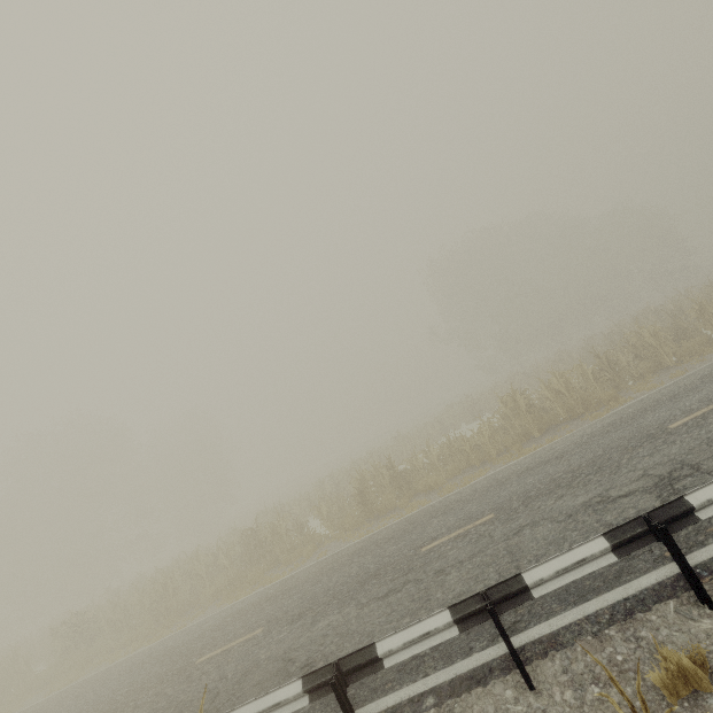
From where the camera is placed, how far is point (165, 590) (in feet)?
49.0

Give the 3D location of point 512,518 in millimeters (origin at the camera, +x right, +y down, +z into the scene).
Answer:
(3139, 3249, 7282)

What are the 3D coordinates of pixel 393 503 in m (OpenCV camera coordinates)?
(1.42, 5.62, 13.93)

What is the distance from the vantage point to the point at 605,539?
13.6ft

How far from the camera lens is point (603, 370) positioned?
1430 centimetres

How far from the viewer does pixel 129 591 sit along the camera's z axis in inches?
730

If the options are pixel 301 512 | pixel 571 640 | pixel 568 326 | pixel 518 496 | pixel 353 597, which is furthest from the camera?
pixel 568 326

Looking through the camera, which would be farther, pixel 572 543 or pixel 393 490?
pixel 393 490

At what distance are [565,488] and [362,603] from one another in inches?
183

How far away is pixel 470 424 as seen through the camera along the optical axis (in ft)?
89.1

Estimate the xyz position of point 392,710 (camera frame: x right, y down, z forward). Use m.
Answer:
(0.44, 4.26, 4.37)

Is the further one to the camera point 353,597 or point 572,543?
point 353,597

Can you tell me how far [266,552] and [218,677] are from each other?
27.0 ft

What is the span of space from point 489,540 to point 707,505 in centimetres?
367

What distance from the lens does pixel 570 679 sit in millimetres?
3713

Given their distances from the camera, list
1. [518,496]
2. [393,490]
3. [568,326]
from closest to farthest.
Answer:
1. [518,496]
2. [393,490]
3. [568,326]

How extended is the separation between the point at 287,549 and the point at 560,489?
11.3 m

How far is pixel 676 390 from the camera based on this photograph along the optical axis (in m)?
9.71

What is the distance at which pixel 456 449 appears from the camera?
15.0 meters

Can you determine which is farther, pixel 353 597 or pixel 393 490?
pixel 393 490
